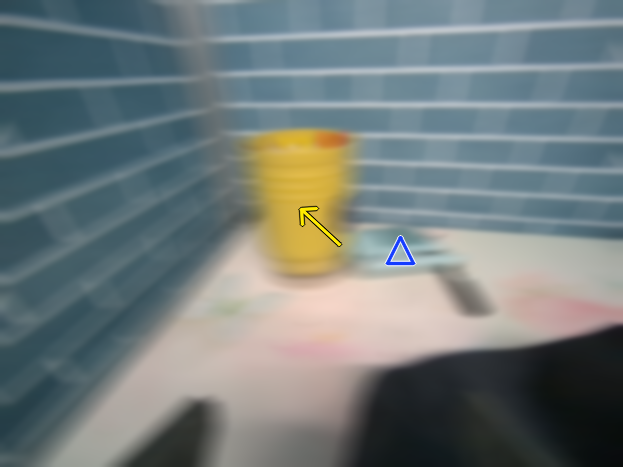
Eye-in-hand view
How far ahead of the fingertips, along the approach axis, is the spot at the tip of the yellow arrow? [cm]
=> The spot at the tip of the yellow arrow is 19.1 centimeters ahead.
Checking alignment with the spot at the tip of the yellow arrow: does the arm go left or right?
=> For the spot at the tip of the yellow arrow, it's left.
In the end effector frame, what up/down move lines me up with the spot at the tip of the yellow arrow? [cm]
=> Offset is 0.3 centimeters up.
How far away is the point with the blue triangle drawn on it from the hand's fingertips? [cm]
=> That's about 26.2 centimeters.
